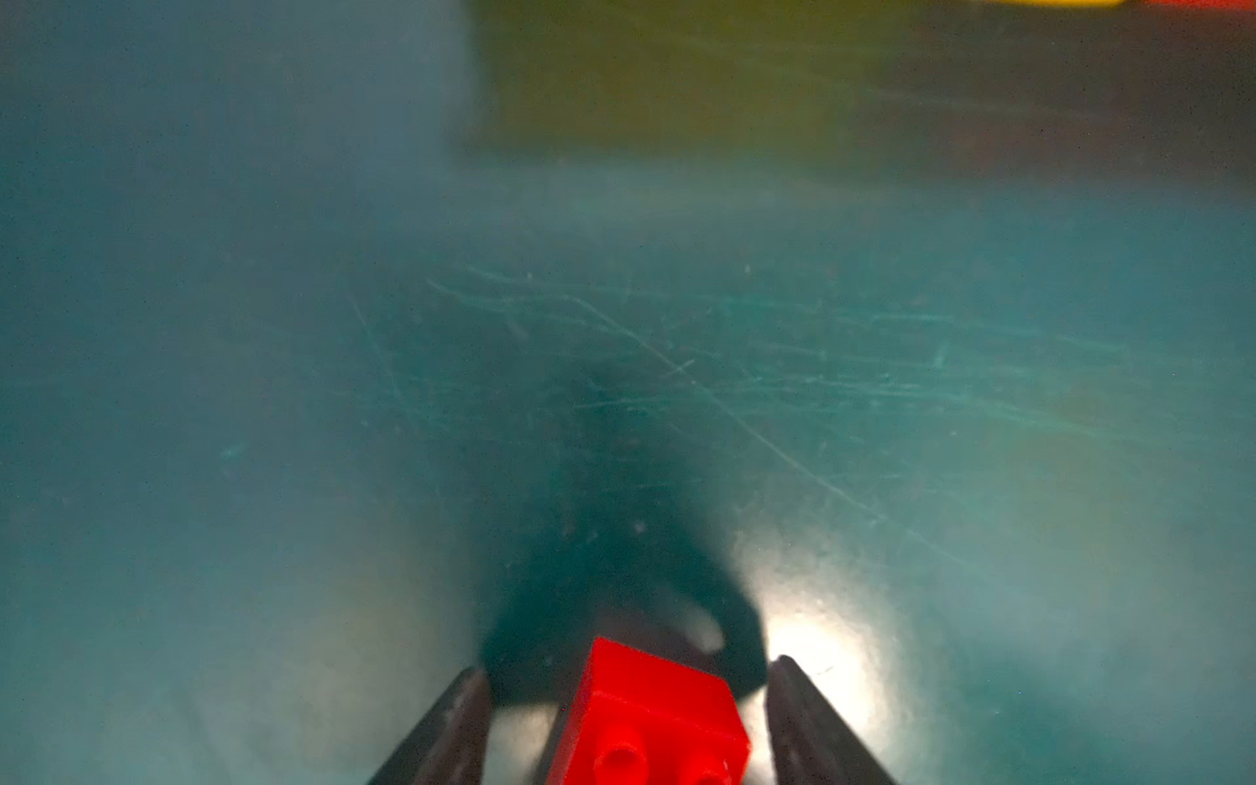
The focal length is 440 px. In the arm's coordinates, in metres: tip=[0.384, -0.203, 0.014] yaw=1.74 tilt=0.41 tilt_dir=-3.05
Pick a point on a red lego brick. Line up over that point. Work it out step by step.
Red lego brick: pixel (651, 729)
Going straight down, the gripper lands at: (615, 676)
Offset right in the image ≈ 0.006 m
Offset up in the image ≈ -0.001 m
Image right, in the arm's axes = (cos(yaw), sin(yaw)) = (cos(1.74), sin(1.74)) = (-0.168, 0.986)
Image up, in the arm's axes = (-sin(yaw), cos(yaw)) = (-0.986, -0.168)
Move = offset right × image right + offset up × image up = 0.006 × (-0.168, 0.986) + (-0.001) × (-0.986, -0.168) = (0.000, 0.006) m
Target = tip + move = (0.384, -0.203) + (0.000, 0.006) = (0.384, -0.197) m
Length of the move = √(0.000² + 0.006²) = 0.006 m
Lined up already (within 0.02 m)? 0.006 < 0.02, so yes
